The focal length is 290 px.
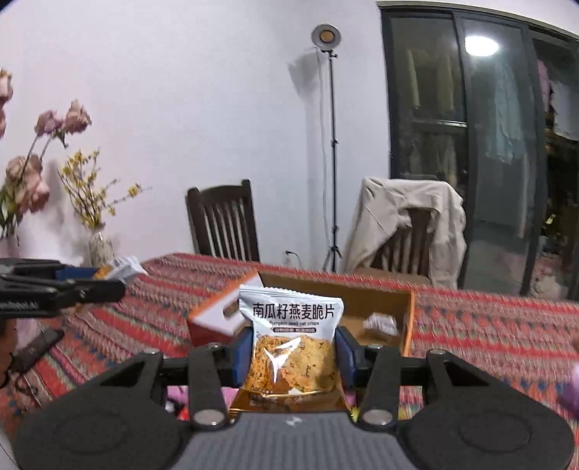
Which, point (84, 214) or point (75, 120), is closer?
point (75, 120)

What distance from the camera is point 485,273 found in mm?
1873

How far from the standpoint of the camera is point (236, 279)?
2.434ft

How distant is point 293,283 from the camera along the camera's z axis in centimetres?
57.2

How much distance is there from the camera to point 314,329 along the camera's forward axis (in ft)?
0.43

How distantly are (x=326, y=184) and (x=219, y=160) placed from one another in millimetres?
1002

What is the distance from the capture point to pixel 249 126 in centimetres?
139.0

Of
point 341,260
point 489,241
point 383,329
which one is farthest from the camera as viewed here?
point 489,241

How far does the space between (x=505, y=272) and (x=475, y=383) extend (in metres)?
2.38

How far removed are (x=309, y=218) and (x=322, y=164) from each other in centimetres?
41.9

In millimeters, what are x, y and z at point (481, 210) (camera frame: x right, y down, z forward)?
(1513, -237, 1912)

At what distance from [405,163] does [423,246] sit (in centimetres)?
93.4

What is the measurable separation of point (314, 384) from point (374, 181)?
1280 millimetres

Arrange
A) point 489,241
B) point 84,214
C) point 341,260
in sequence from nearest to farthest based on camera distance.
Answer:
point 84,214 → point 341,260 → point 489,241

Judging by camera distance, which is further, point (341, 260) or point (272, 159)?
point (272, 159)

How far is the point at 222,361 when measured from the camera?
0.09 metres

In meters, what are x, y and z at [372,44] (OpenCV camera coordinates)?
(0.566, -1.369, 1.647)

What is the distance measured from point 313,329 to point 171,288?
2.131 feet

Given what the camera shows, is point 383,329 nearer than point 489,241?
Yes

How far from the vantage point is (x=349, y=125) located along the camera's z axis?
1.86 metres

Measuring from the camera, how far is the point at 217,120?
116.9 centimetres

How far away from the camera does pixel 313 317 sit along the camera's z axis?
134mm

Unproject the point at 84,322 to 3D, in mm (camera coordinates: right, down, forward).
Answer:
(-470, 183, 508)
